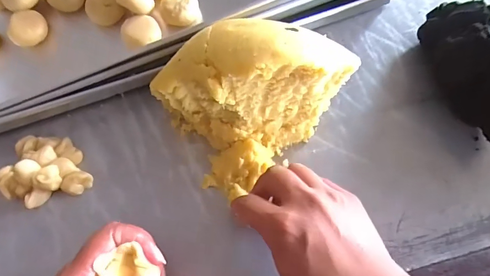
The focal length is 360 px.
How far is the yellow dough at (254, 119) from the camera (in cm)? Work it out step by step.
Opposite edges: (203, 188), (354, 53)
Physical size ≈ 17.9 cm
Size in pixels = √((354 − 203)² + (188 − 53)²) = 203 px
Distance from the camera = focal length × physical size ÷ size in pixels = 360 × 17.9 ÷ 203 = 31.7 cm
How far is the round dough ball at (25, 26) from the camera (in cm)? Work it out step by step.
Opposite edges: (7, 28), (48, 28)
Physical size ≈ 4.5 cm
Size in pixels = 48 − 7 = 41 px
Distance from the camera = focal length × physical size ÷ size in pixels = 360 × 4.5 ÷ 41 = 39.5 cm
